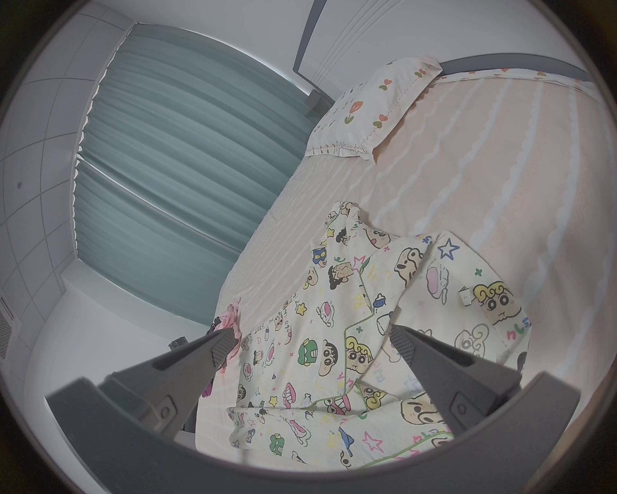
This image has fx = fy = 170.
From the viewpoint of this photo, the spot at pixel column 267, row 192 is 1.51 m away.
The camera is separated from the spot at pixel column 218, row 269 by 1.80 m.
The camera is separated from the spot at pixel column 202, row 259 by 1.69 m.
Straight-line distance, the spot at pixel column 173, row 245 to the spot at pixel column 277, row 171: 1.38 m.
